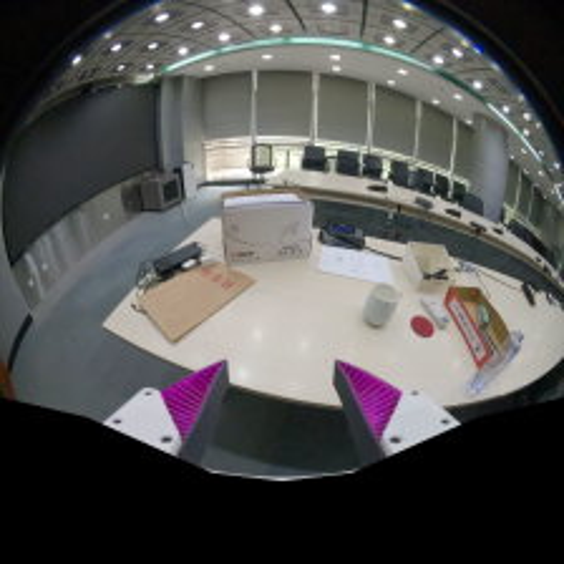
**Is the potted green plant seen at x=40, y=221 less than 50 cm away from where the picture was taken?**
I can't see the potted green plant here.

**Compute the depth of the white box seen at x=268, y=227 in camera coordinates.**
The camera is separated from the white box seen at x=268, y=227 by 73.6 cm.

**Looking at this photo, is the point at x=295, y=462 or the point at x=326, y=414 farther from where the picture was taken?**
As for the point at x=295, y=462 and the point at x=326, y=414, the farther away is the point at x=326, y=414.

**is the pale table seen at x=283, y=328 closer than 100 cm to the camera**
Yes

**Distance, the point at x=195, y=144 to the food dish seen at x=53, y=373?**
I can't spot any food dish.

**The point at x=265, y=154 vs the flat brown cardboard sheet: is the first one nearer the camera?**
No

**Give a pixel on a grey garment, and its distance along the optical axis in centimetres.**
This photo doesn't show any grey garment.

